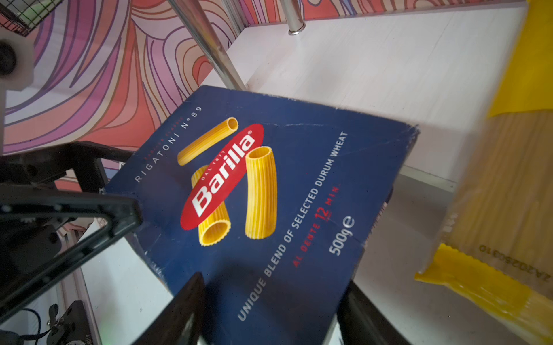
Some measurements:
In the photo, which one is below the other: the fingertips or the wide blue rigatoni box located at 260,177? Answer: the fingertips
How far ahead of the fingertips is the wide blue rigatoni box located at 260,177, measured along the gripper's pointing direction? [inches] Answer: 1.7 inches
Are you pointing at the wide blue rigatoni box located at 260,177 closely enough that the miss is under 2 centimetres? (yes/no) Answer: no
